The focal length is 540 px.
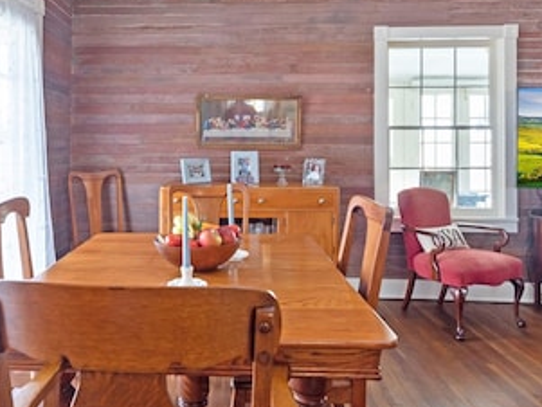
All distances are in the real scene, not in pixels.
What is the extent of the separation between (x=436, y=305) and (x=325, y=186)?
49.6 inches

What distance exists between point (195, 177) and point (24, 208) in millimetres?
2304

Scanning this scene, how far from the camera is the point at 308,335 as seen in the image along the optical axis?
4.19 ft

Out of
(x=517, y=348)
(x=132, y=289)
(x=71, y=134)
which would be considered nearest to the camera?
(x=132, y=289)

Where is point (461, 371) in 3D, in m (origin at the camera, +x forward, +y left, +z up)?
(3.16, -1.02, -0.90)

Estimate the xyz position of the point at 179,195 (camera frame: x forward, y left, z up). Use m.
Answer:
(3.49, 0.61, 0.06)

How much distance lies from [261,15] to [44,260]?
8.31 feet

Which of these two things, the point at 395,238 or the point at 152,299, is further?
the point at 395,238

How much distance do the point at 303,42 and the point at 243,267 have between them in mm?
2867

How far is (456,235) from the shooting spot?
4212 millimetres

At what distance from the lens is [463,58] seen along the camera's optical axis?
179 inches

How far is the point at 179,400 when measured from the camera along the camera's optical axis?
7.21ft

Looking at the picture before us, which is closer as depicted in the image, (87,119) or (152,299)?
(152,299)

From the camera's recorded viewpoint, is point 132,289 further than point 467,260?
No

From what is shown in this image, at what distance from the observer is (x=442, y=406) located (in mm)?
2751

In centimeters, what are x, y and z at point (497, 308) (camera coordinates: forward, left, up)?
(441, -170, -78)

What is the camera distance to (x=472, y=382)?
3027 millimetres

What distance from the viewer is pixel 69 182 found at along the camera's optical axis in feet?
13.8

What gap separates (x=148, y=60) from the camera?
428cm

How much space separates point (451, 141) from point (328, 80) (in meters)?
1.15

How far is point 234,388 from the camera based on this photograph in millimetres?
1697

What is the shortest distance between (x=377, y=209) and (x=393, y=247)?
8.58 ft

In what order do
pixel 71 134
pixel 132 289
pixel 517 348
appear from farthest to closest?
pixel 71 134 > pixel 517 348 > pixel 132 289
